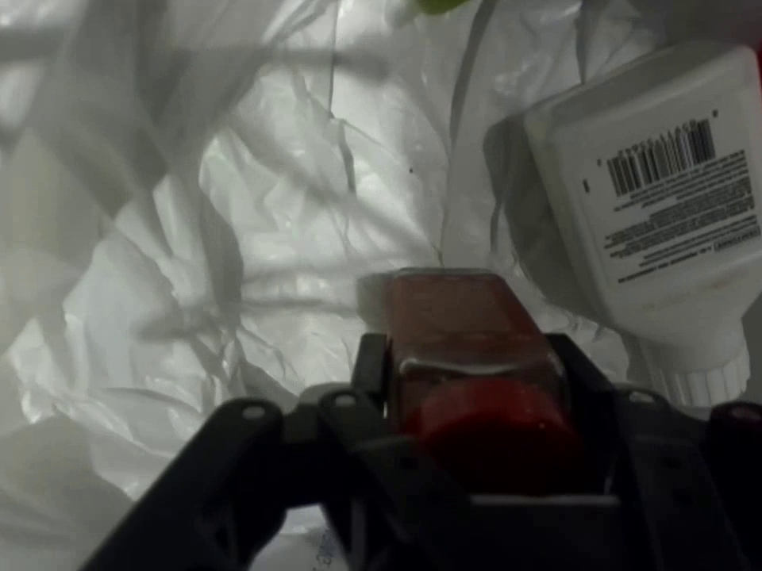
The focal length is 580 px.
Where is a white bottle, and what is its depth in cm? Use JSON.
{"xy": [665, 182], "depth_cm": 16.3}
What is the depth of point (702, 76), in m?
0.151
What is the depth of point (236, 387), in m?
0.219
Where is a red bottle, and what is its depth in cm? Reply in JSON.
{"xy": [455, 304], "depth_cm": 17.5}
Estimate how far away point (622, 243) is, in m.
0.173
